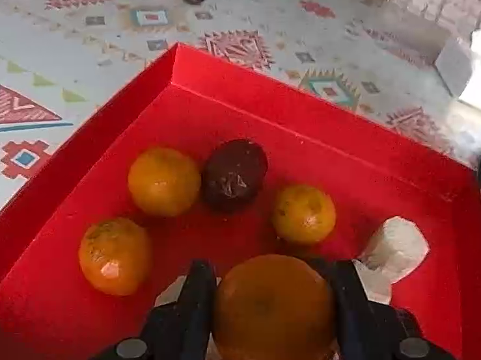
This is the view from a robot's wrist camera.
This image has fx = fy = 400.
Which way must the large orange located at 273,317 move to reach the red tray located at 405,152, left or right? Answer: Right
Horizontally in the photo, is the path from the red tray located at 405,152 to the dark wrinkled fruit located at 233,175 to the right or to the left? Answer: Left
When the dark wrinkled fruit located at 233,175 is moved to the large orange located at 273,317, is the motion up or down in the image? Answer: Down
If the large orange located at 273,317 stays put, does the red tray located at 405,152 need a nudge closer to the camera or farther from the camera to meet it? Answer: Closer
Look at the dark wrinkled fruit located at 233,175. Is the large orange located at 273,317 closer to the camera than that, or farther? Answer: Closer
